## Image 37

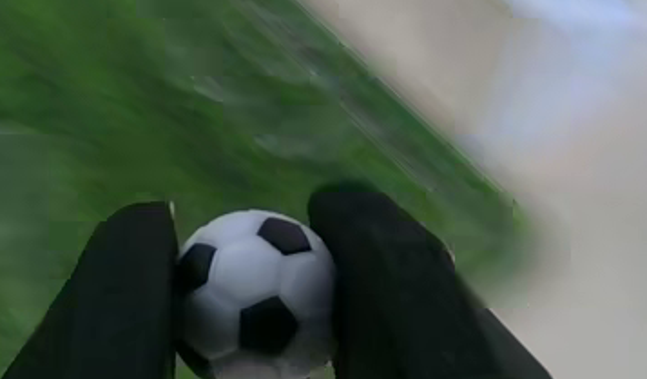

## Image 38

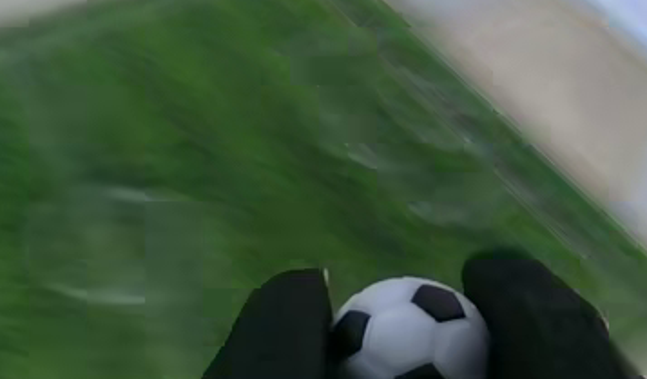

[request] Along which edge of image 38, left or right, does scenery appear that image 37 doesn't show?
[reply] left
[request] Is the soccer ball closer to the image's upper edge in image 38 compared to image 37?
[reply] no
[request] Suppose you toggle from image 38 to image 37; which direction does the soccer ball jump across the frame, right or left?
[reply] left
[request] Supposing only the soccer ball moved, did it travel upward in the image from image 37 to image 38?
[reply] no
